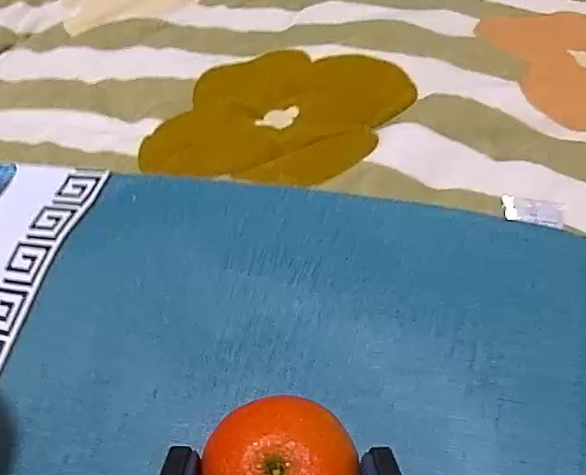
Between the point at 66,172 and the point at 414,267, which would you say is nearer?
the point at 414,267

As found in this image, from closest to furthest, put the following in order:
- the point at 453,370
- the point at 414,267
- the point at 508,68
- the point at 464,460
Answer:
the point at 464,460, the point at 453,370, the point at 414,267, the point at 508,68

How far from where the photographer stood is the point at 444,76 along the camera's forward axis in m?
0.572

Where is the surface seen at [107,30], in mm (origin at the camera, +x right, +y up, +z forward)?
(-281, 335, 748)

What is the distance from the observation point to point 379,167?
473 mm

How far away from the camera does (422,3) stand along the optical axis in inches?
27.05

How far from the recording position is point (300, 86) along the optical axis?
0.584m

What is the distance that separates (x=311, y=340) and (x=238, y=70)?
1.686 feet

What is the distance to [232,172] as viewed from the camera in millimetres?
509

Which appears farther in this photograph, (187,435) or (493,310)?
(493,310)

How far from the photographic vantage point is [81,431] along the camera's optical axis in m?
0.169

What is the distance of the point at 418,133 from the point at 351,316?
362 millimetres

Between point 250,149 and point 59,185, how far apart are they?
294mm

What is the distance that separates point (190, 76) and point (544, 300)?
1.822 feet

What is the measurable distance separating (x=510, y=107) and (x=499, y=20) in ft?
0.655

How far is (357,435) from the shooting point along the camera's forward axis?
0.161 m

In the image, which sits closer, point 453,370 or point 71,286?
point 453,370

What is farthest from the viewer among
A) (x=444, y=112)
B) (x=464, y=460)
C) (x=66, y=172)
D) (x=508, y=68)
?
(x=508, y=68)

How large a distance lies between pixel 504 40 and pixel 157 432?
2.116 feet

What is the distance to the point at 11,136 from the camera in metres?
0.629

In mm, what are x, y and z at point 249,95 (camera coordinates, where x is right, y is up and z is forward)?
(-48, 165, 593)

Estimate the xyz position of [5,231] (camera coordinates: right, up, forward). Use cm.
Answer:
(-14.3, 0.8, 23.8)

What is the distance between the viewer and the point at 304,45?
0.642 m
